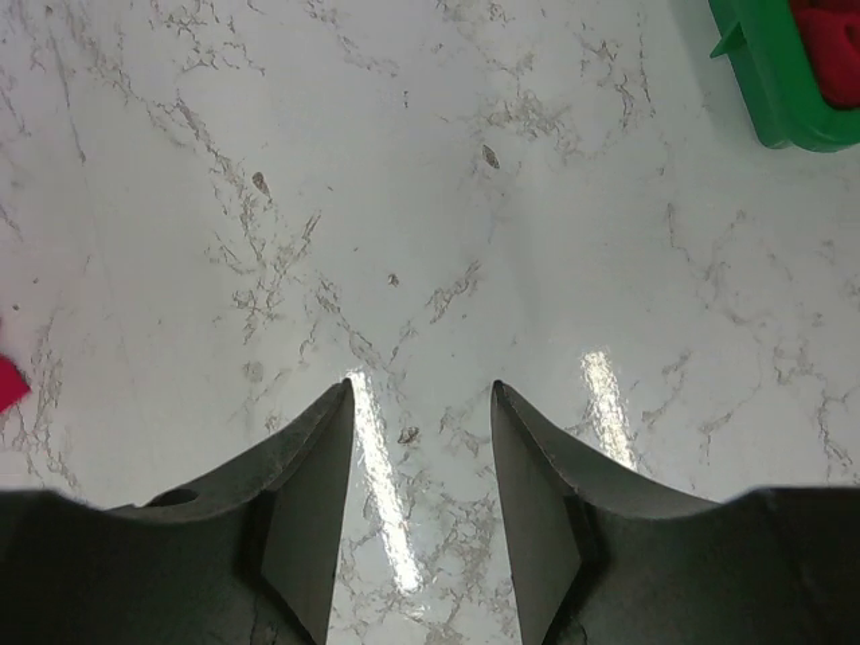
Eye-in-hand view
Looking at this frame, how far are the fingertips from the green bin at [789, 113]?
~17 centimetres
